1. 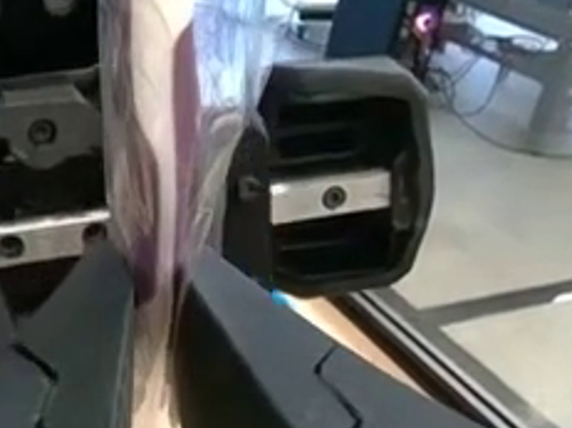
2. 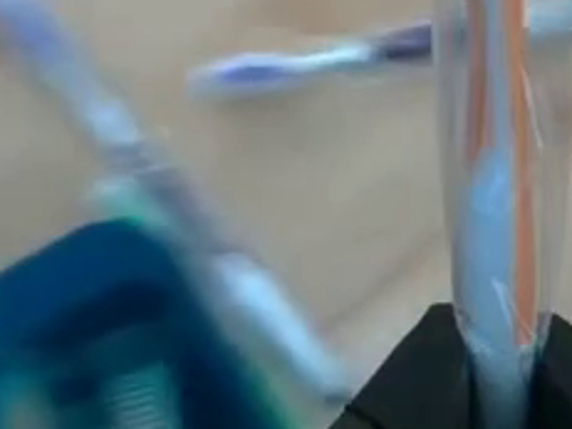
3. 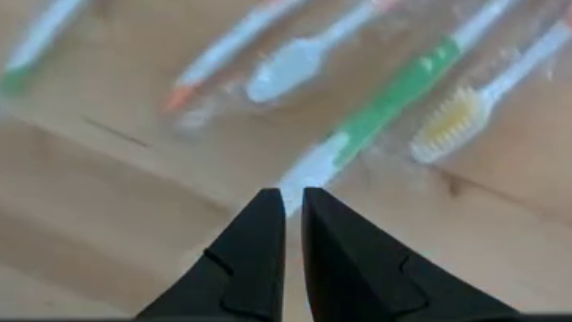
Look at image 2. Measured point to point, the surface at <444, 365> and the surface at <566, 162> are 24 cm apart.
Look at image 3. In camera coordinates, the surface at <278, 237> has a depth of 8 cm.
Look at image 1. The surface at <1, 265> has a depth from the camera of 18 cm.
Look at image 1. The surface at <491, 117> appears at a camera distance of 368 cm.
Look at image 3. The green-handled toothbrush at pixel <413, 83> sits 19 cm from the camera.
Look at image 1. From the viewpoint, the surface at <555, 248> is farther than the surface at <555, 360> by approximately 55 cm.
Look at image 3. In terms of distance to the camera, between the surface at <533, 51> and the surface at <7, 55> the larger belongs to the surface at <7, 55>.
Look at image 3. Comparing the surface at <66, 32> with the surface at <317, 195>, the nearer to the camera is the surface at <317, 195>.
